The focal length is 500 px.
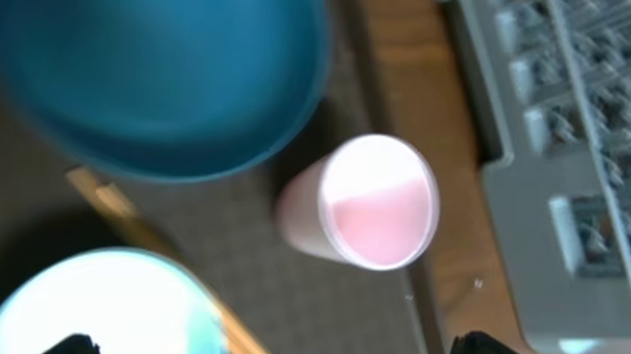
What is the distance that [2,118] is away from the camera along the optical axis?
10.75 inches

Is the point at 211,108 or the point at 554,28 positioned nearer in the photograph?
the point at 211,108

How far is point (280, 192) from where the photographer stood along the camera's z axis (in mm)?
351

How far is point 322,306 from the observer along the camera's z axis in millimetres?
354

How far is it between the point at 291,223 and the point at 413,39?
0.684 ft

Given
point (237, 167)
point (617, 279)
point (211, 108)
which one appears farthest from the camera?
point (617, 279)

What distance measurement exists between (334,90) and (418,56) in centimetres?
9.4

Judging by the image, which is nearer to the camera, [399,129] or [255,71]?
[255,71]

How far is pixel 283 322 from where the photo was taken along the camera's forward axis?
1.109ft

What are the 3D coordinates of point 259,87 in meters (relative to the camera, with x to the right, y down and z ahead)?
(-0.039, -0.061, 0.340)

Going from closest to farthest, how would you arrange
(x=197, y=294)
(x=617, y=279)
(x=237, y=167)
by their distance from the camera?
(x=197, y=294)
(x=237, y=167)
(x=617, y=279)

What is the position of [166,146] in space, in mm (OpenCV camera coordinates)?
(-94, -19, 311)

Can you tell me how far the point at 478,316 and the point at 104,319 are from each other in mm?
296

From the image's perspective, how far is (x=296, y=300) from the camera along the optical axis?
344 millimetres

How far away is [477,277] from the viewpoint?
0.429 metres

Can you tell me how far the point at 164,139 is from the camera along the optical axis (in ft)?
1.028

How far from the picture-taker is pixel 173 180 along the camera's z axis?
0.894 ft

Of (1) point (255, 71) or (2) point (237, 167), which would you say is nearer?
(2) point (237, 167)

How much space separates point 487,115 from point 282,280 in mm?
224

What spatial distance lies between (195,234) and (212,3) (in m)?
0.158

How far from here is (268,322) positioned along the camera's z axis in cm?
33.3

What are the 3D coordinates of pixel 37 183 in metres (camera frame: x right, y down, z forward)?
(-0.161, 0.004, 0.277)

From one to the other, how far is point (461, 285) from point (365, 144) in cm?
19.1
